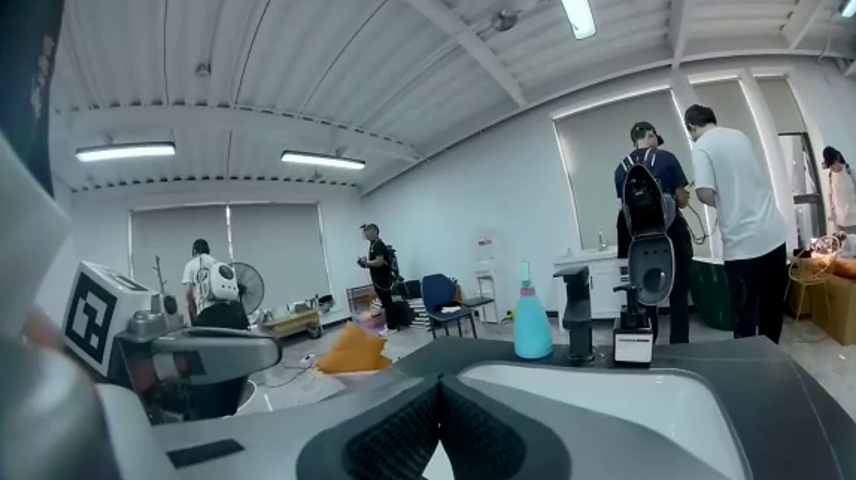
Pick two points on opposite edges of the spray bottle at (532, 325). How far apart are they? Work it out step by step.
Real size ≈ 17.2 cm
Opposite edges: (532, 282), (532, 360)
Size in the image = 360 - 282 = 78 px
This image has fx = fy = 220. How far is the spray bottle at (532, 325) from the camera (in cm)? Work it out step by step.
Distance from the camera = focal length × real size / size in the image = 220 × 17.2 / 78 = 48.5 cm
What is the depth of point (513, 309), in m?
3.08
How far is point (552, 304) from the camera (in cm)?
274.8
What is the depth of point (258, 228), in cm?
343.3
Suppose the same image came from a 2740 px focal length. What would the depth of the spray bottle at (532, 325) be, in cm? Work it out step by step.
Distance from the camera = focal length × real size / size in the image = 2740 × 17.2 / 78 = 604.2 cm
